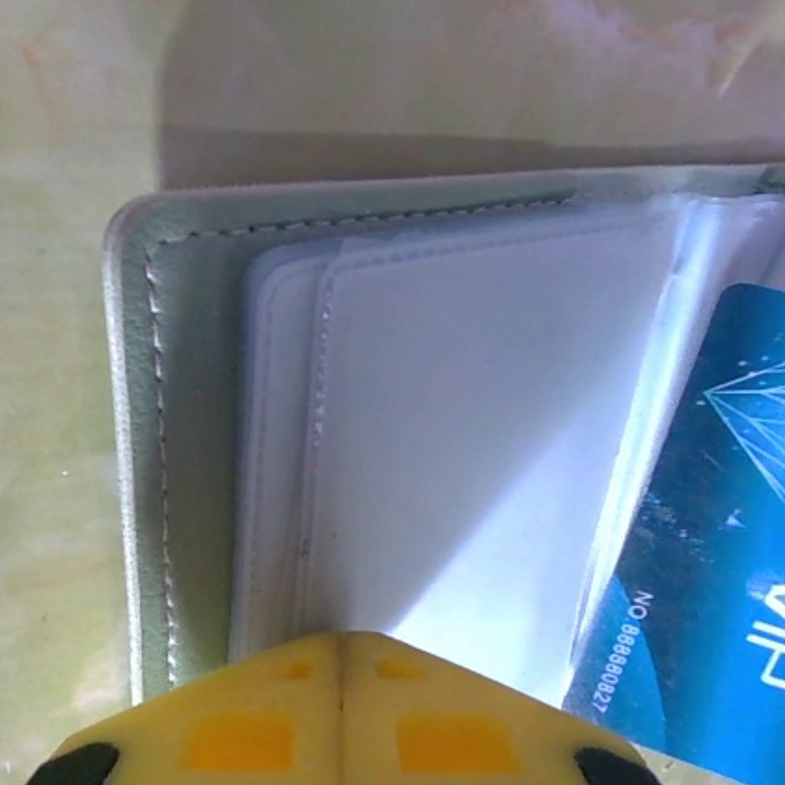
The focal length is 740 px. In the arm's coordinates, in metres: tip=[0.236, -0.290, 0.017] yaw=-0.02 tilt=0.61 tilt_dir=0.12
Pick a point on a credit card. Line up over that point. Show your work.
Credit card: pixel (772, 565)
Spot straight below the gripper: (342, 625)
Gap right in the picture ≈ 0.071 m
Gap up in the picture ≈ -0.008 m (measured parallel to the ground, though from here the point appears above the landing spot)
Picture right, in the arm's axes = (cos(yaw), sin(yaw)) = (cos(-0.02), sin(-0.02)) = (1.000, -0.020)
Picture up, in the arm's axes = (-sin(yaw), cos(yaw)) = (0.020, 1.000)
Move = gap right × picture right + gap up × picture up = 0.071 × (1.000, -0.020) + (-0.008) × (0.020, 1.000) = (0.071, -0.009) m
New position = tip + move = (0.236, -0.290) + (0.071, -0.009) = (0.307, -0.299) m
Distance to move = √(0.071² + (-0.009)²) = 0.072 m
Lined up before moving (within 0.02 m)? 0.072 ≥ 0.02, so no
